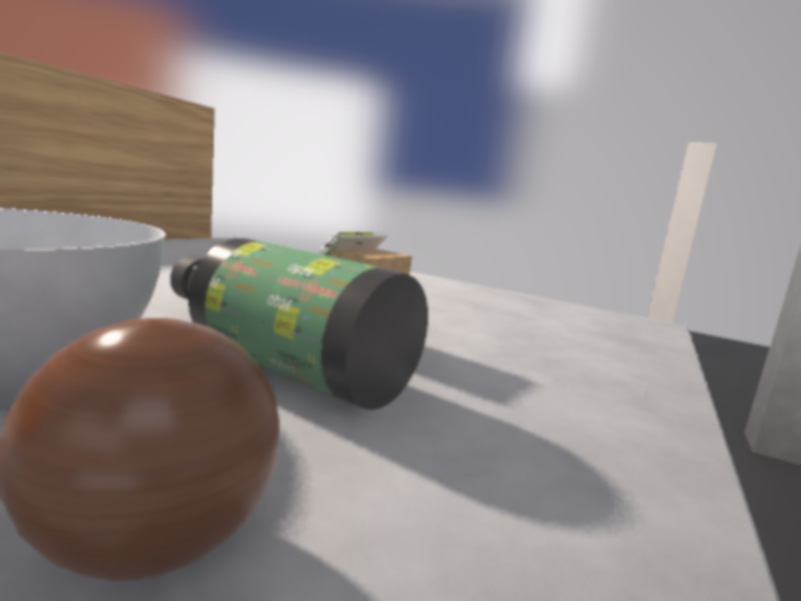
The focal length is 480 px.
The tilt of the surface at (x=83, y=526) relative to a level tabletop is 90 degrees.
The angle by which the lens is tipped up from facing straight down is 77 degrees.
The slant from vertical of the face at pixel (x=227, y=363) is 53 degrees.
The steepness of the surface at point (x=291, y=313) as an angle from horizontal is 72 degrees.
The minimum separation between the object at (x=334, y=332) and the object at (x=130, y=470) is 6 centimeters.
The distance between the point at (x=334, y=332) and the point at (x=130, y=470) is 12 centimeters.
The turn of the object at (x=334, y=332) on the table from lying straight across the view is 34 degrees.
